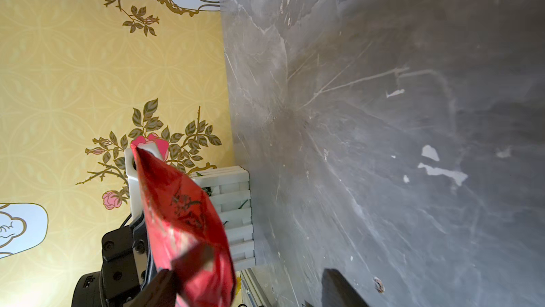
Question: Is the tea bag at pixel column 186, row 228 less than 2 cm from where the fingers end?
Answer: no

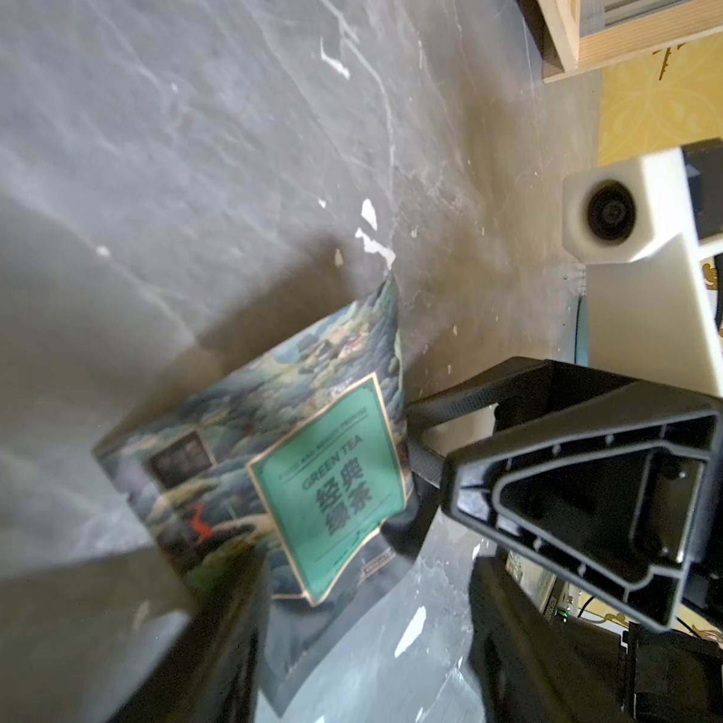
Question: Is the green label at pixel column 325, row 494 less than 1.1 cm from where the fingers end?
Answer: no

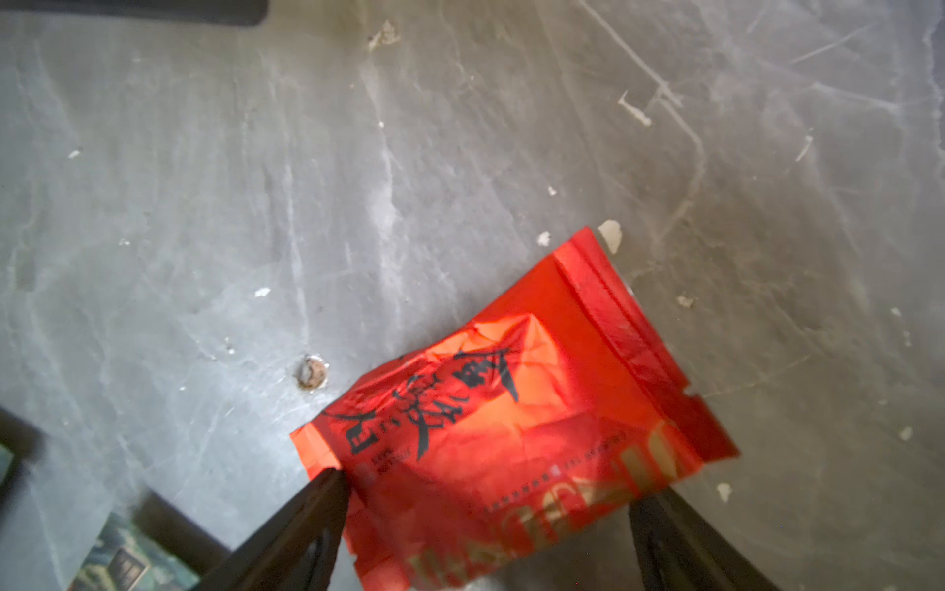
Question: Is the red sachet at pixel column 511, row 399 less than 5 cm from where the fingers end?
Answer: yes

